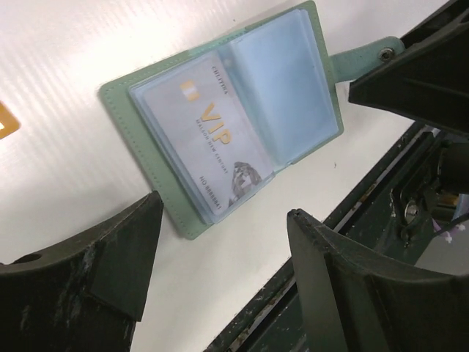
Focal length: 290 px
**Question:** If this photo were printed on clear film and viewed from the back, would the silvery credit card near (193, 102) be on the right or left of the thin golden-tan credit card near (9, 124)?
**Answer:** Left.

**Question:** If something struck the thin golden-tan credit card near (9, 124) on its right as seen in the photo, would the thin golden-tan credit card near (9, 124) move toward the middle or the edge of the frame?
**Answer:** The edge.

